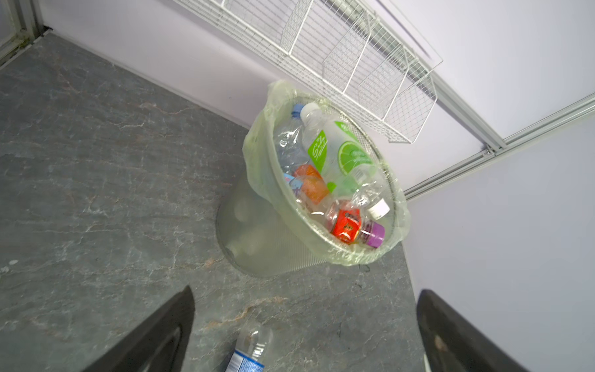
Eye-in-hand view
What's the distance to the surface at 208,81 from the camera position? No need to be exact. It's about 22 inches away.
Please tell me whether the surface at 285,280 or the surface at 94,232 is farther from the camera. The surface at 285,280, it's more distant.
The surface at 123,237 is how far from the camera? No need to be exact. Approximately 15 inches.
Which one is less deep in the scene, the surface at 151,8 or the surface at 358,168? Pretty sure it's the surface at 358,168.
Quick one: depth of the surface at 56,266? No need to be exact. I'd say 13 inches.
Please estimate how far the surface at 358,168 lies from the surface at 94,232. No need to be exact. approx 17 inches
Work out how far the surface at 151,8 is from the surface at 285,280. No need to be exact. Close to 24 inches.
